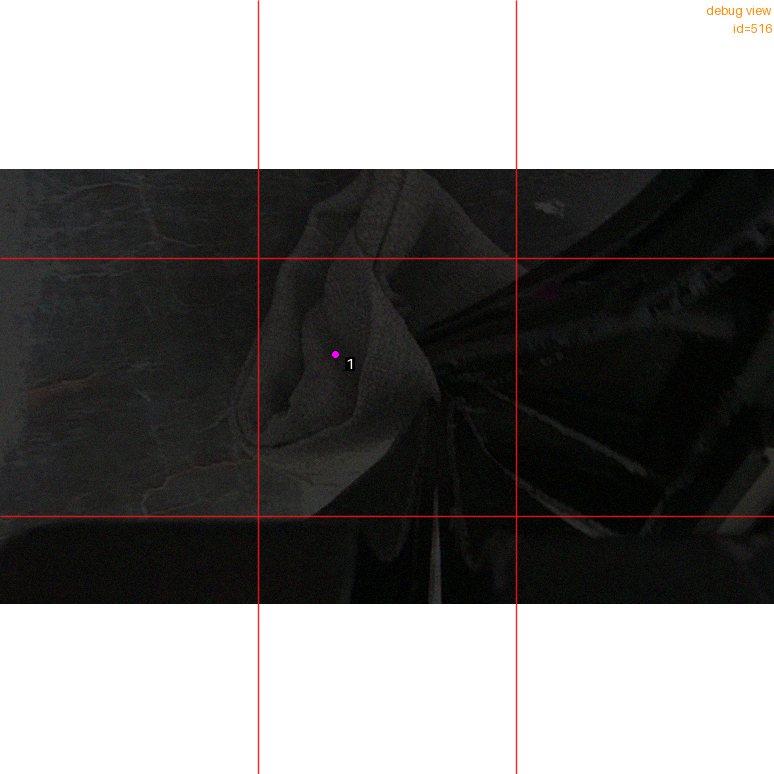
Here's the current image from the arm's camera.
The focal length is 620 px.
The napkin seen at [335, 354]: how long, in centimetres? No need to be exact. 8 cm
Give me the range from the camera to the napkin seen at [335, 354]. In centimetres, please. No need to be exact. 15 cm
